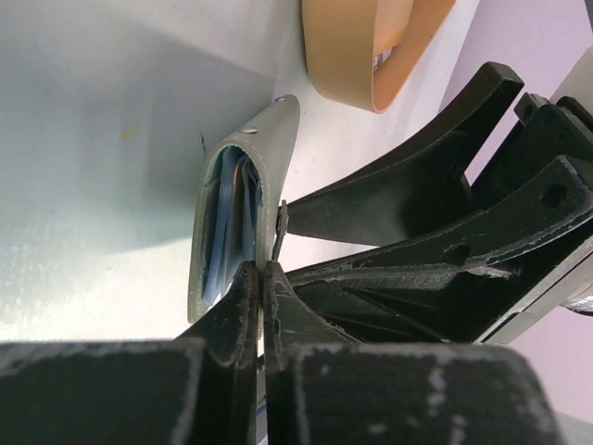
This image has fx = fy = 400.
In camera coordinates, the spot at (94, 238) has a depth of 14 cm.
Between the spot at (307, 227) and the spot at (24, 330), the one closer to the camera is the spot at (24, 330).
The straight-line distance between the spot at (340, 399) and the spot at (315, 221) is 17 cm.
The distance from the camera to the spot at (340, 399) is 3 cm.
The spot at (253, 189) sits 13 cm from the camera.
